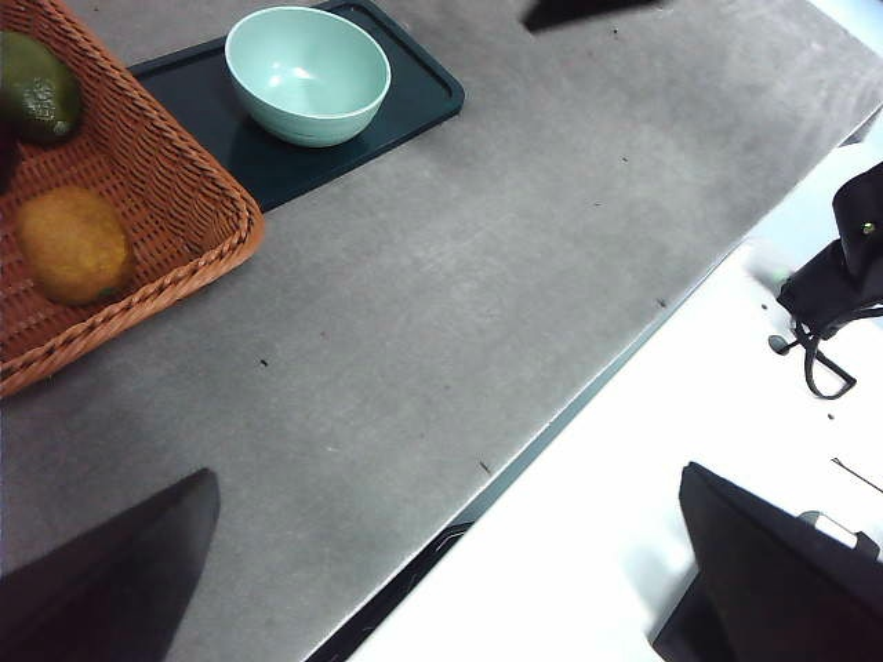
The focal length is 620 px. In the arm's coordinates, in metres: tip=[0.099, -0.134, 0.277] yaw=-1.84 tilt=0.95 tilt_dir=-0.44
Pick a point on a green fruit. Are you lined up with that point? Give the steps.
Green fruit: at (35, 86)
Going straight down, the gripper lands at: (348, 647)
Offset right in the image ≈ -0.225 m
Offset up in the image ≈ 0.302 m
Image right, in the arm's axes = (cos(yaw), sin(yaw)) = (cos(-1.84), sin(-1.84)) = (-0.266, -0.964)
Image up, in the arm's axes = (-sin(yaw), cos(yaw)) = (0.964, -0.266)
Move = offset right × image right + offset up × image up = -0.225 × (-0.266, -0.964) + 0.302 × (0.964, -0.266) = (0.351, 0.137) m
Target = tip + move = (0.099, -0.134) + (0.351, 0.137) = (0.450, 0.003) m
Length of the move = √(0.351² + 0.137²) = 0.377 m
Lined up (within 0.02 m)? 0.377 ≥ 0.02, so no
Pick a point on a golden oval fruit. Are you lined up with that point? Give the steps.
Golden oval fruit: at (73, 247)
Going straight down, the gripper lands at: (348, 647)
Offset right in the image ≈ -0.173 m
Offset up in the image ≈ 0.190 m
Image right, in the arm's axes = (cos(yaw), sin(yaw)) = (cos(-1.84), sin(-1.84)) = (-0.266, -0.964)
Image up, in the arm's axes = (-sin(yaw), cos(yaw)) = (0.964, -0.266)
Move = offset right × image right + offset up × image up = -0.173 × (-0.266, -0.964) + 0.190 × (0.964, -0.266) = (0.229, 0.116) m
Target = tip + move = (0.099, -0.134) + (0.229, 0.116) = (0.328, -0.018) m
Length of the move = √(0.229² + 0.116²) = 0.257 m
Lined up (within 0.02 m)? 0.257 ≥ 0.02, so no
